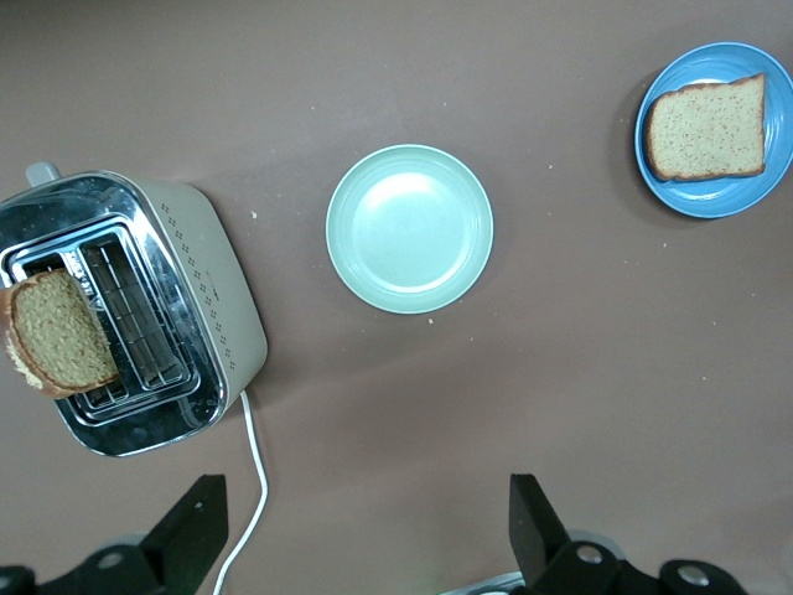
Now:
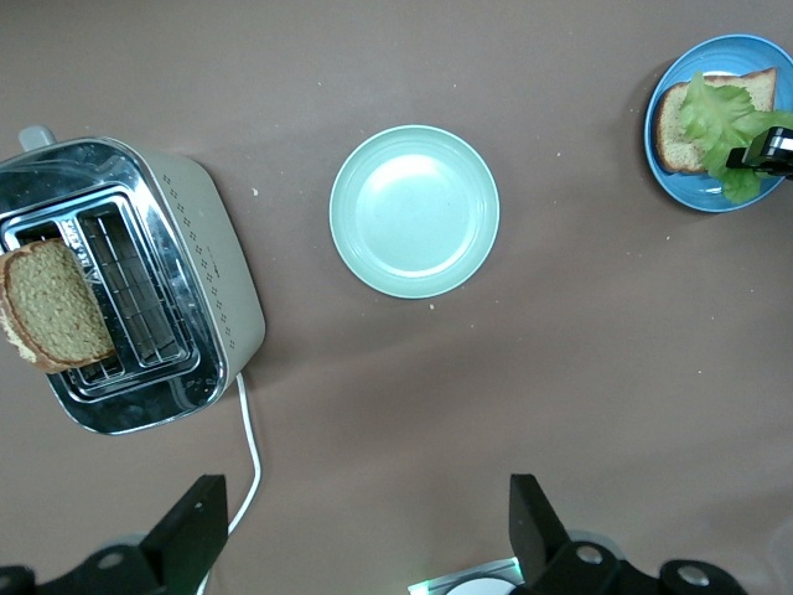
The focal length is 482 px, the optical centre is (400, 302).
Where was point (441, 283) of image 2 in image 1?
[439, 297]
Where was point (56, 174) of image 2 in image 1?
[59, 207]
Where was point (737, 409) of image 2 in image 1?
[745, 415]
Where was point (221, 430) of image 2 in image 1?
[227, 449]
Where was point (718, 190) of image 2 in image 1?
[711, 196]
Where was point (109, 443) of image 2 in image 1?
[116, 464]
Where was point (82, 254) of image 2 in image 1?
[85, 283]
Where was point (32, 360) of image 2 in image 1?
[39, 386]
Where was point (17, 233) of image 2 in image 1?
[25, 265]
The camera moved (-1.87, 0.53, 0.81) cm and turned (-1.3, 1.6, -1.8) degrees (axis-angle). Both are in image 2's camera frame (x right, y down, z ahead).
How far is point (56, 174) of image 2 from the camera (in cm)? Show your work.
Same point in image 1: (59, 207)
Lens distortion: small
Corrected for the turn = (59, 207) rotated by (1.3, -1.6, 1.8) degrees = (40, 182)
Parallax in x = 40 - 56 = -16 px
Pixels from centre = 40 - 400 = -360 px
Depth = (focal length * move right - pixels from centre * move ahead) / parallax = (482 * (-1.87) - (-360) * 0.81) / (-16) = (-901.34 - (-291.6)) / (-16) = -609.74 / (-16) = 38.1 cm
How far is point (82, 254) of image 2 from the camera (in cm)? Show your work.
Same point in image 1: (85, 283)
Lens distortion: small
Corrected for the turn = (85, 283) rotated by (1.3, -1.6, 1.8) degrees = (66, 261)
Parallax in x = 66 - 82 = -16 px
Pixels from centre = 66 - 400 = -334 px
Depth = (focal length * move right - pixels from centre * move ahead) / parallax = (482 * (-1.87) - (-334) * 0.81) / (-16) = (-901.34 - (-270.54)) / (-16) = -630.8 / (-16) = 39.4 cm
